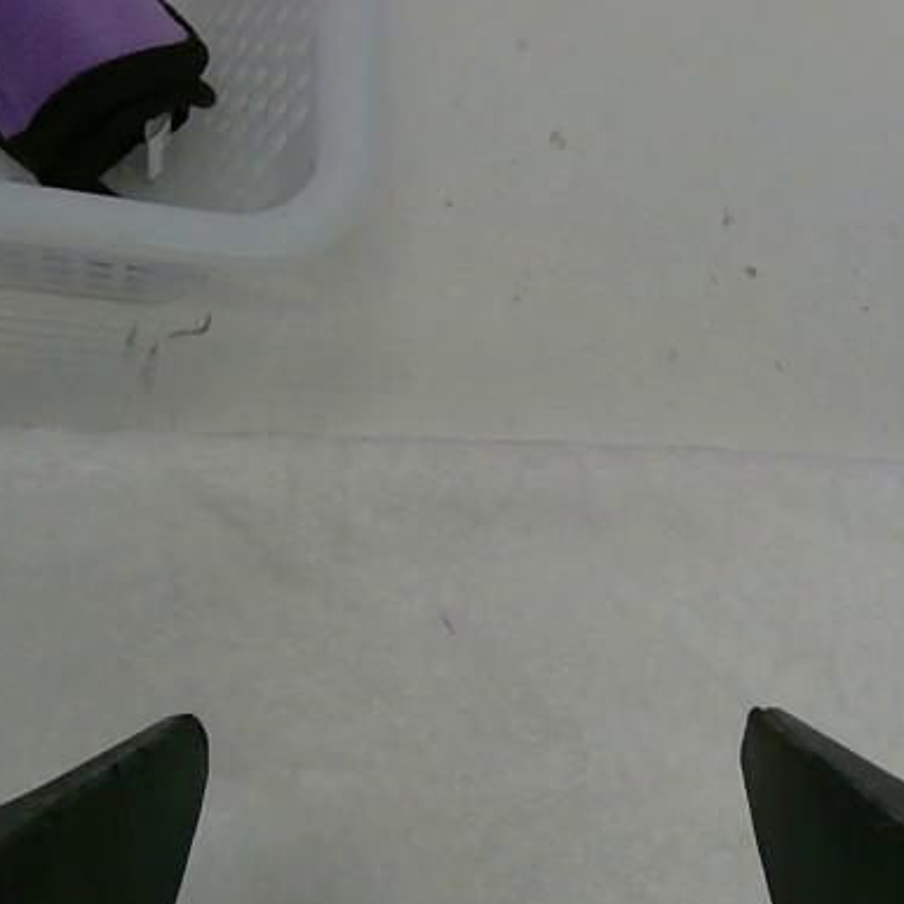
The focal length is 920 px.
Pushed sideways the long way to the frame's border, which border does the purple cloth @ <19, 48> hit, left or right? right
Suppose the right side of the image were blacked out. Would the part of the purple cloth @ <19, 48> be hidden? no
